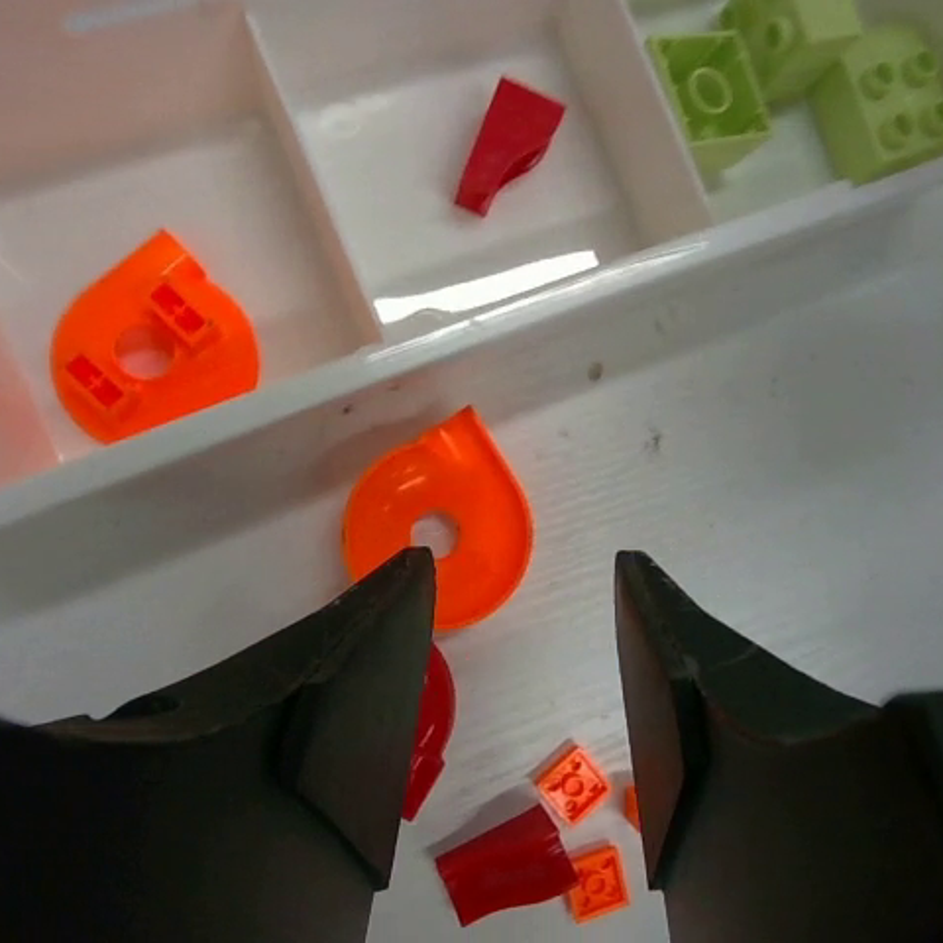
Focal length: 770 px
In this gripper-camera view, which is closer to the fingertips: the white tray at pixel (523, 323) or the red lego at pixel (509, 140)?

the white tray

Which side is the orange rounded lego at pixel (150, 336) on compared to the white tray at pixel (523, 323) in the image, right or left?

left

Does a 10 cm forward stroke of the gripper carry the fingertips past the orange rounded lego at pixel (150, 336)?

yes

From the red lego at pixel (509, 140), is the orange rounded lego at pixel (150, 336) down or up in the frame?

down

